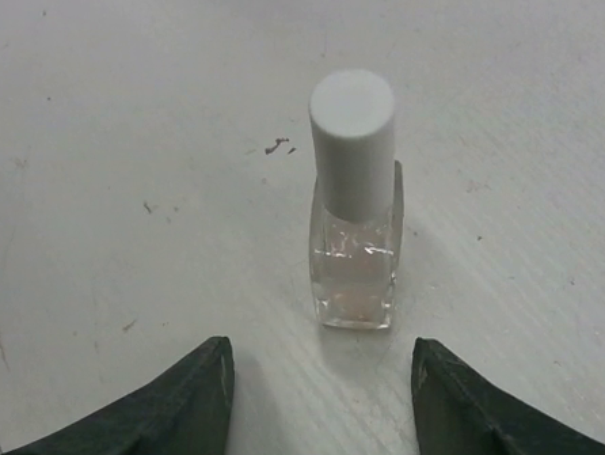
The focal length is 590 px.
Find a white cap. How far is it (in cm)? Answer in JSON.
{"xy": [353, 99], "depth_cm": 10.3}
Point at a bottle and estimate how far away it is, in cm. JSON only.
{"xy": [357, 205], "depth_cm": 11.7}
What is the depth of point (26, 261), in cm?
17.2
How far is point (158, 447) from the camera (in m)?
0.082
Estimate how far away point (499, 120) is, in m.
0.189
